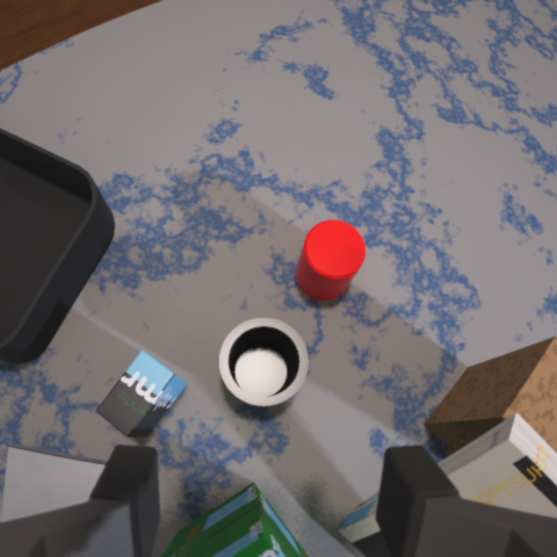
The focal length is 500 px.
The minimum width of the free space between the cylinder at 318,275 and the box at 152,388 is 9.4 centimeters.
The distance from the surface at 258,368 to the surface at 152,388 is 7.5 centimeters.
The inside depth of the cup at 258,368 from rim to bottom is 4.7 centimeters.
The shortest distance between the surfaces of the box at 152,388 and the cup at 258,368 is 2.3 centimeters.
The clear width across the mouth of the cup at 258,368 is 3.7 centimeters.
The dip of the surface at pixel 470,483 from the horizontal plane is 56°.
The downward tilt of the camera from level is 72°.
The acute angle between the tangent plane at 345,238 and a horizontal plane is 0°.
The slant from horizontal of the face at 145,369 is 0°.
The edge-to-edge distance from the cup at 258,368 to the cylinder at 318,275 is 3.5 centimeters.
